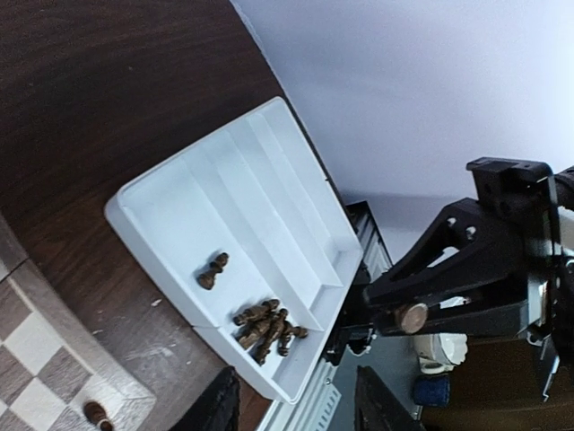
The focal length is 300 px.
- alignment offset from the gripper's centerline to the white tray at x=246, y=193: left 6.1 centimetres, down 2.4 centimetres
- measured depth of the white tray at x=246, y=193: 34.8 centimetres
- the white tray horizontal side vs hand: left
